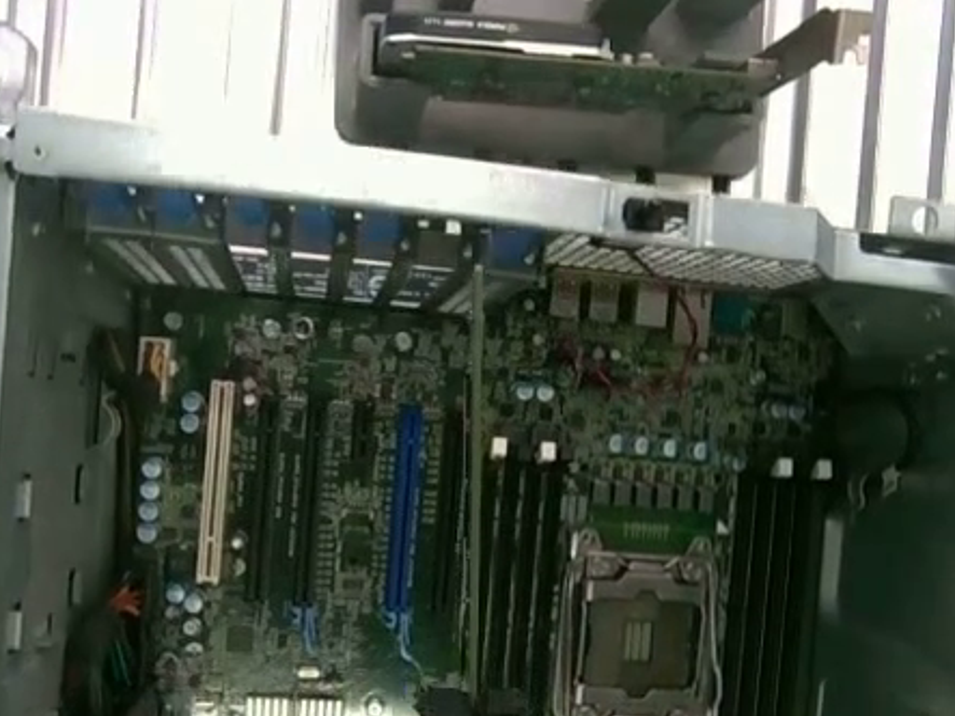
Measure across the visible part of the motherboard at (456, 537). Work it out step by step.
Physical size ≈ 27.2 cm
Endpoints: (139, 551), (731, 525)
Size in pixels = √((731 - 139)² + (551 - 525)²) = 593 px
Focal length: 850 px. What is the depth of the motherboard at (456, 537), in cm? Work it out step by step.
Depth = focal length × physical size / size in pixels = 850 × 27.2 / 593 = 39.0 cm
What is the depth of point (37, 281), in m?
0.241
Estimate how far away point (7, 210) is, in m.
0.218
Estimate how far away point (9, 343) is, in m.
0.225
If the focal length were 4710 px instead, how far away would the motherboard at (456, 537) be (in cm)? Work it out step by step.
Depth = focal length × physical size / size in pixels = 4710 × 27.2 / 593 = 216.0 cm
